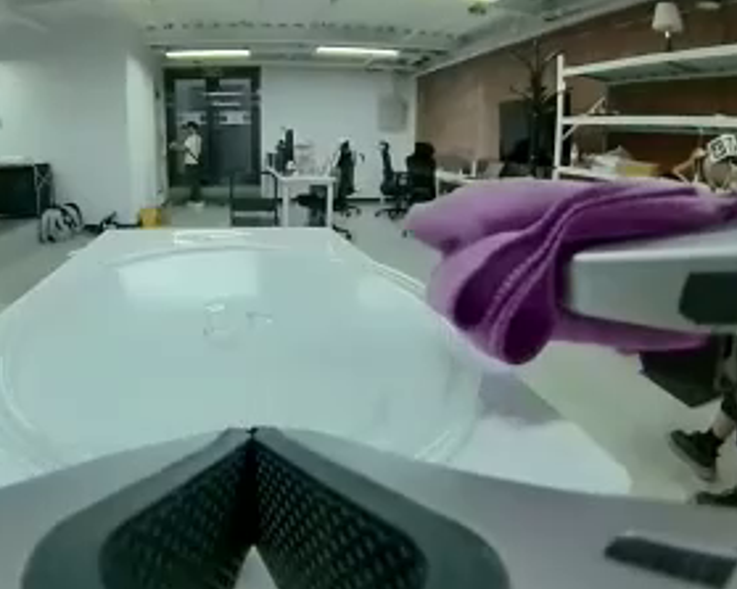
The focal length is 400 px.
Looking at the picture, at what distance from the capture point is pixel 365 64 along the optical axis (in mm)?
4931

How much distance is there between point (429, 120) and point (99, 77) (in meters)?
4.55

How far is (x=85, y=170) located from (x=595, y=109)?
5.64 meters

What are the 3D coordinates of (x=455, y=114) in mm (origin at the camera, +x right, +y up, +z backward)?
(1383, 2592, -5697)

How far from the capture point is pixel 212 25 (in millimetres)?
4125

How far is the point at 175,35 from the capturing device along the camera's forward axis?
4007mm

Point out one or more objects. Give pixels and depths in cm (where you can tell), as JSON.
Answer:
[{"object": "cloth", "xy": [563, 246], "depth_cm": 15.0}, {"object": "plate", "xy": [220, 344]}]

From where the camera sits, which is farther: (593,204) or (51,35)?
(51,35)

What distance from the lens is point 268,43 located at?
440.5cm

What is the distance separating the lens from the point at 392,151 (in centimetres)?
554.2

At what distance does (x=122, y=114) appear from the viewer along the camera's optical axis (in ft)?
12.34

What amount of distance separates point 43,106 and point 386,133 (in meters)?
4.58

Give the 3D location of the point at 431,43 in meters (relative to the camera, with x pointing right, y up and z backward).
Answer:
(1.037, 3.383, -5.007)

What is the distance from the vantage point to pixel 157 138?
177.53 inches

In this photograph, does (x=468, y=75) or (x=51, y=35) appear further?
(x=468, y=75)

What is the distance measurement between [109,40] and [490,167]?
16.899ft

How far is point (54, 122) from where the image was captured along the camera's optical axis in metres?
3.48

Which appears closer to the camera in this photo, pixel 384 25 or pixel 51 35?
pixel 51 35
